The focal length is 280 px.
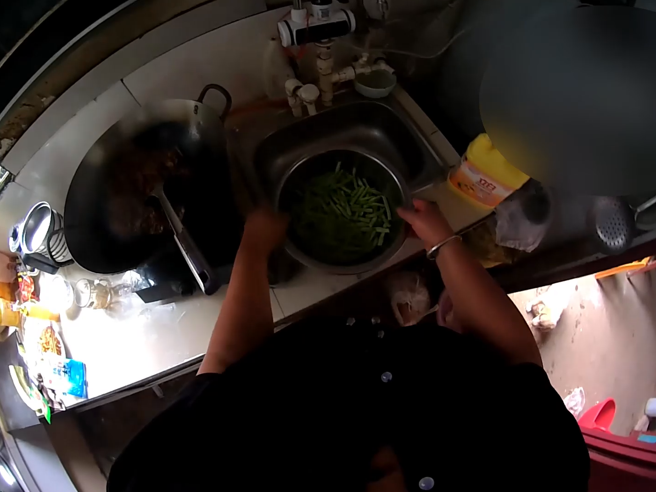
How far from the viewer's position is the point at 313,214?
55.6cm

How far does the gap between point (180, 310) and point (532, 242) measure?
991 millimetres

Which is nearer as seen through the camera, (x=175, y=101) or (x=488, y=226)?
(x=175, y=101)

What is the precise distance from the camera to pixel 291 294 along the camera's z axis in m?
0.610

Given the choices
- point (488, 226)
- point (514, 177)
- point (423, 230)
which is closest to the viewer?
point (423, 230)

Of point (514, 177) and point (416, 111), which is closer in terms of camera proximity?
point (514, 177)

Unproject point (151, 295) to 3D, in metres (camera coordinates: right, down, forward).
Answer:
(-0.408, 0.112, 0.555)

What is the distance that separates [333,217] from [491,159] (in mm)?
358

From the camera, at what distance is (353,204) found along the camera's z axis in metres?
0.563

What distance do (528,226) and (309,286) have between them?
63.8cm

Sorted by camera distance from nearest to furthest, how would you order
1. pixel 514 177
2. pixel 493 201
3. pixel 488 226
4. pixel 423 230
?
pixel 423 230
pixel 514 177
pixel 493 201
pixel 488 226

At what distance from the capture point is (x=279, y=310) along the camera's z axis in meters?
0.600

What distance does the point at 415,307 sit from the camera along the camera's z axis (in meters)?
1.238

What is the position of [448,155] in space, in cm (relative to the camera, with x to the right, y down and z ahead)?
(34.1, -25.8, 72.0)

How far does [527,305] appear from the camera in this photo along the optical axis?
4.511 feet

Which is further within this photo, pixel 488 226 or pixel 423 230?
pixel 488 226

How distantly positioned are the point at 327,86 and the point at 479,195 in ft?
1.566

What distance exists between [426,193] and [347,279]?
29.5 centimetres

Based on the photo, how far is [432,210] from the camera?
0.463m

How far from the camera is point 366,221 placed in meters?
0.562

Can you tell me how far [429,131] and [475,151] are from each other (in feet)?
0.868

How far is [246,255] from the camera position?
42.2cm

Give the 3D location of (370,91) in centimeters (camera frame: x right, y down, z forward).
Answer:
(12.6, -44.9, 72.9)
